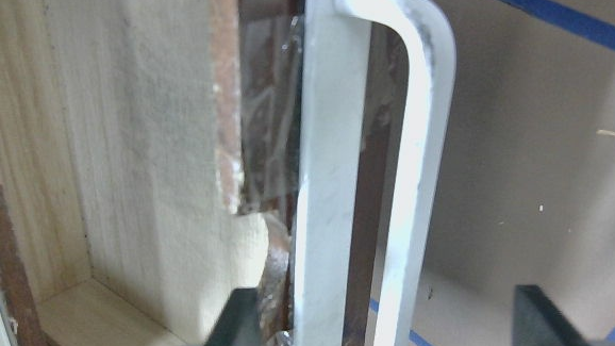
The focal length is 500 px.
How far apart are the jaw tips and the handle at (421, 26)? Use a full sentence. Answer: The Euclidean distance from the gripper fingertips to the handle at (421, 26) is 8.7 cm.
